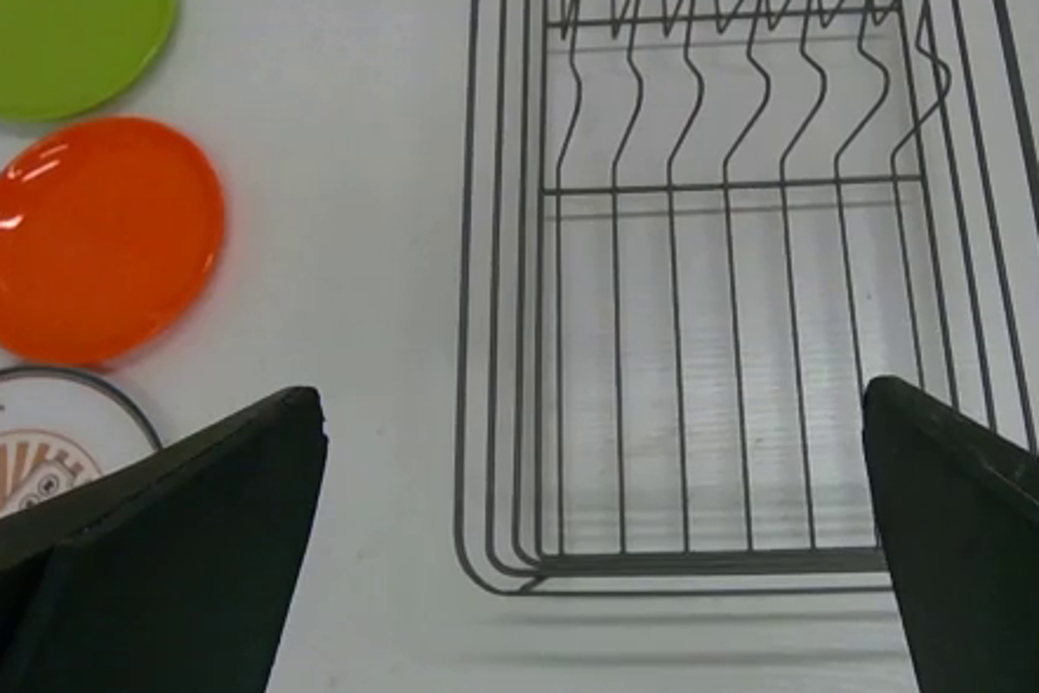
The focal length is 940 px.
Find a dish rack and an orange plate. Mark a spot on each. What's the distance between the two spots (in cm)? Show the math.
Dish rack: at (752, 196), depth ~ 52.1 cm
Orange plate: at (93, 239), depth ~ 52.9 cm
Offset across the image ~ 37.7 cm
Depth offset = 52.9 - 52.1 = 0.8 cm
Straight-line distance = sqrt(offset across the image**2 + depth offset**2) = sqrt(37.7**2 + 0.8**2) = 37.7 cm
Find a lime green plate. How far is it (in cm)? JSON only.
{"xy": [57, 20], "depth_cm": 58.4}
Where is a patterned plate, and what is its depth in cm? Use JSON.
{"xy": [15, 437], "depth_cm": 49.7}
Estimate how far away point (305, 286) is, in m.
0.520
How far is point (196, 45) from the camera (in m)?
0.578
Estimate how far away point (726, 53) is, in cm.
55.3
